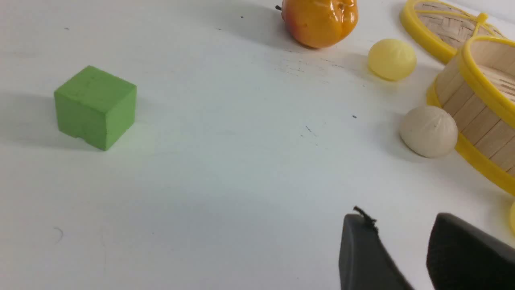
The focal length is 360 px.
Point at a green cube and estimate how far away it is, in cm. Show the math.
Location: (95, 98)
Edge pixels: (56, 89), (132, 123)
Span in the image = √((132 - 56)² + (123 - 89)²) = 83 px
Physical span ≈ 5.1 cm
Depth = focal length · physical span / span in the image = 360 · 5.1 / 83 = 22.1 cm
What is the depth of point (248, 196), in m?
0.243
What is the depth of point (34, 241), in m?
0.183
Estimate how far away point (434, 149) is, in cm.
32.6
